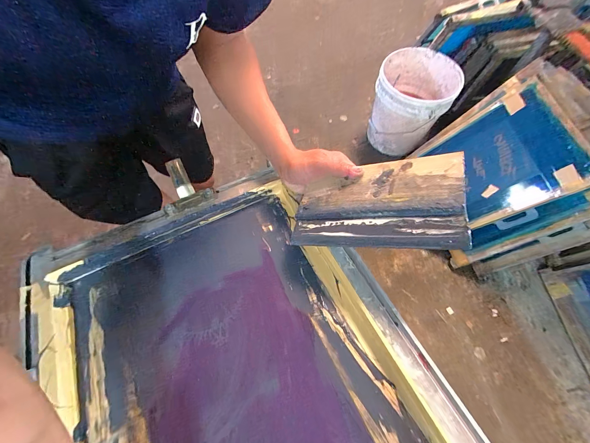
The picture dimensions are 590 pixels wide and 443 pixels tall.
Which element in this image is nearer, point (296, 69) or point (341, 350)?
point (341, 350)

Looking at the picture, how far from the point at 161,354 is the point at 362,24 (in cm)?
218.4

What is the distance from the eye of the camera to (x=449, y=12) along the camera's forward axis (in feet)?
3.98

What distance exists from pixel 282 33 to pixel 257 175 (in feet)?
5.62

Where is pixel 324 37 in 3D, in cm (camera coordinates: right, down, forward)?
(19.9, -123.2, 177.5)

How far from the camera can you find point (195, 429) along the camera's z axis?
29.7 cm

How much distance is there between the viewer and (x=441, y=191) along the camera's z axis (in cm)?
27.9

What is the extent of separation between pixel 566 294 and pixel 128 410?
1456 millimetres

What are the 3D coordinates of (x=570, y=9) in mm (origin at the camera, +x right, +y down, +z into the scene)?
(904, -693, 869)

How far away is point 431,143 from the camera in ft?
3.91

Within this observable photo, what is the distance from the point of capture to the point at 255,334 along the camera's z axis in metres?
0.35

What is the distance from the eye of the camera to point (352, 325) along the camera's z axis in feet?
1.14

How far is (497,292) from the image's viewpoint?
1.10 meters

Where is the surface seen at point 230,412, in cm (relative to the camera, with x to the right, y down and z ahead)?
(-7.5, 22.0, 30.6)

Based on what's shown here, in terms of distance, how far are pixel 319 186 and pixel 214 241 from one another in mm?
182

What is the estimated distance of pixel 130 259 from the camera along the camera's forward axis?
0.39 metres

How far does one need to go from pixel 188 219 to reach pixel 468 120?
1129mm

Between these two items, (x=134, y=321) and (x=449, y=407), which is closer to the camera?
(x=449, y=407)

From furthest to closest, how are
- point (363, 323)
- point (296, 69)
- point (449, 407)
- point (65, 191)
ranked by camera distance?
1. point (296, 69)
2. point (65, 191)
3. point (363, 323)
4. point (449, 407)

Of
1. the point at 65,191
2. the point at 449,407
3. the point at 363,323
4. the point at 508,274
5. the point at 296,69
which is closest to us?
the point at 449,407

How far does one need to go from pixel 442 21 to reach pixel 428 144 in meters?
0.59

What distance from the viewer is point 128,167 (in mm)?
542

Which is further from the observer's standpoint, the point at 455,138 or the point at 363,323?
the point at 455,138
